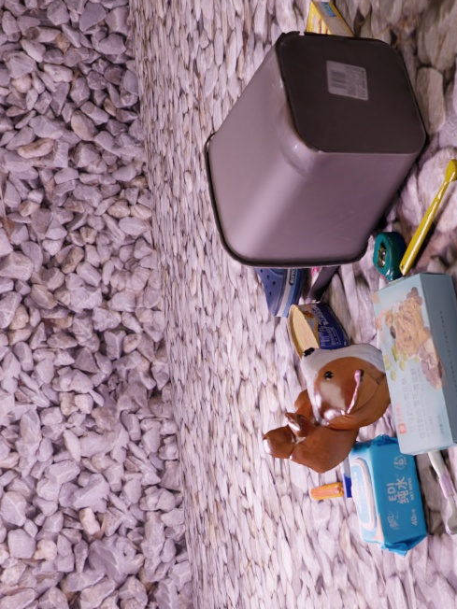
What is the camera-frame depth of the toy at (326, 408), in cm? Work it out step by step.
Edges: (369, 344), (309, 469)
True size across the view: about 16.1 cm
Size in the image = sqrt((369 - 309)^2 + (469 - 344)^2) = 139 px
Focal length: about 860 px
Distance from the camera = focal length * true size / size in the image = 860 * 16.1 / 139 = 99.6 cm
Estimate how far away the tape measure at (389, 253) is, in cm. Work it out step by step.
Edges: (392, 231), (387, 281)
True size across the view: about 5.8 cm
Size in the image = sqrt((392 - 387)^2 + (281 - 231)^2) = 50 px
Distance from the camera = focal length * true size / size in the image = 860 * 5.8 / 50 = 99.8 cm
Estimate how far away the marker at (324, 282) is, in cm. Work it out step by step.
Edges: (331, 266), (311, 300)
True size across the view: about 5.6 cm
Size in the image = sqrt((331 - 311)^2 + (300 - 266)^2) = 39 px
Distance from the camera = focal length * true size / size in the image = 860 * 5.6 / 39 = 123.5 cm
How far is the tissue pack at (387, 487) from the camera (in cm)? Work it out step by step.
Edges: (379, 435), (401, 555)
True size across the view: about 14.5 cm
Size in the image = sqrt((401 - 379)^2 + (555 - 435)^2) = 122 px
Distance from the camera = focal length * true size / size in the image = 860 * 14.5 / 122 = 102.2 cm
